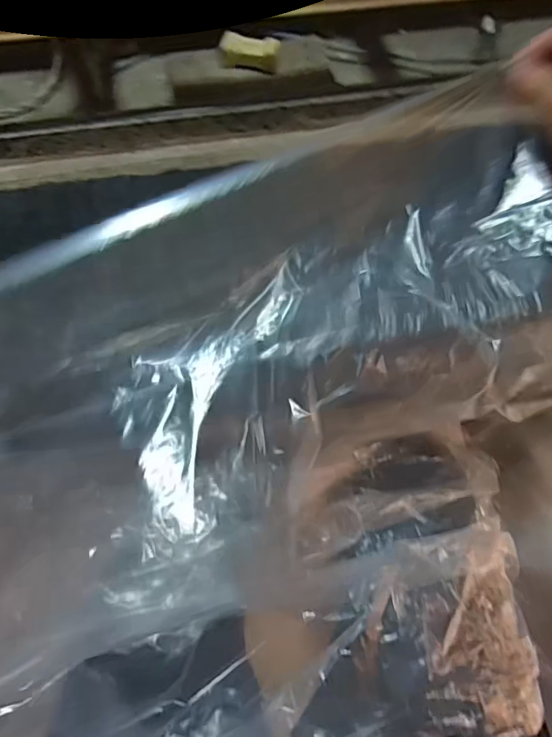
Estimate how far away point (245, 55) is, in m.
0.432
